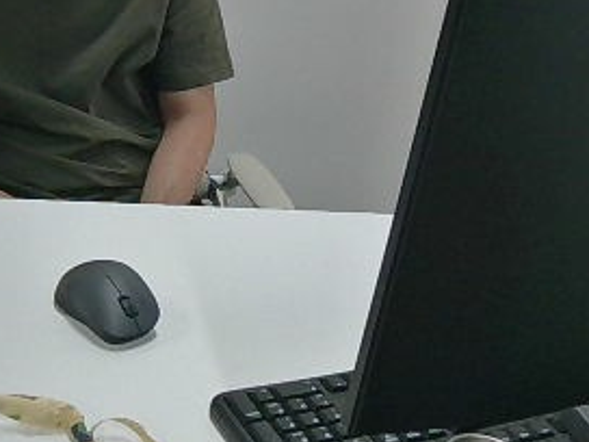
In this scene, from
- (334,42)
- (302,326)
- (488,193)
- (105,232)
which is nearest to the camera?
(488,193)

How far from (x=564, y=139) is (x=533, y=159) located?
1.7cm

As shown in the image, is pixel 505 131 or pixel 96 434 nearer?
pixel 505 131

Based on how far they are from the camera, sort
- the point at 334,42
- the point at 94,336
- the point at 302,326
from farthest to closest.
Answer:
the point at 334,42, the point at 302,326, the point at 94,336

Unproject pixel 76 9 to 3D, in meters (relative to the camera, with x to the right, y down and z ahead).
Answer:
(-0.284, -0.276, 1.325)

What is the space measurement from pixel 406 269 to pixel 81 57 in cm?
95.5

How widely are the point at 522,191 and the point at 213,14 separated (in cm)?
100.3

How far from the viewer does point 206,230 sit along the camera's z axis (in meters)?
1.03

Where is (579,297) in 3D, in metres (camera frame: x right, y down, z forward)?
(0.151, 0.041, 0.528)

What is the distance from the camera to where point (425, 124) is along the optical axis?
1.437 feet

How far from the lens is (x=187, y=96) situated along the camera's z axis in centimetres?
140.5

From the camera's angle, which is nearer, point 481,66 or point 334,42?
point 481,66

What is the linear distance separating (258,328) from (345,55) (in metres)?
1.60

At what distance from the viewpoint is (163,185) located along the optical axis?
1.37 m

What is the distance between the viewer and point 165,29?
4.509ft

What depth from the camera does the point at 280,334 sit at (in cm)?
86.2

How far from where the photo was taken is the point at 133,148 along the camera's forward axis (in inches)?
54.67

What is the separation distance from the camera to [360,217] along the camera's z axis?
3.652ft

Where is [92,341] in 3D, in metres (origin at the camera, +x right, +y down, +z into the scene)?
(-0.165, 0.098, 0.816)

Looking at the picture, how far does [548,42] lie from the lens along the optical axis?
1.430 ft

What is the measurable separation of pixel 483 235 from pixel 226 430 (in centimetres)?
31.6

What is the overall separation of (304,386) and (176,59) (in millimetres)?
732

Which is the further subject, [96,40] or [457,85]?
[96,40]
